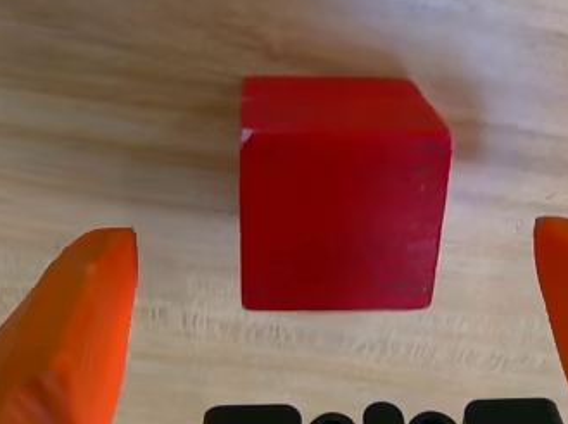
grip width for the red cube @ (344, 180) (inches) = 1.5
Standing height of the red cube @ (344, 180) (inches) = 1.6
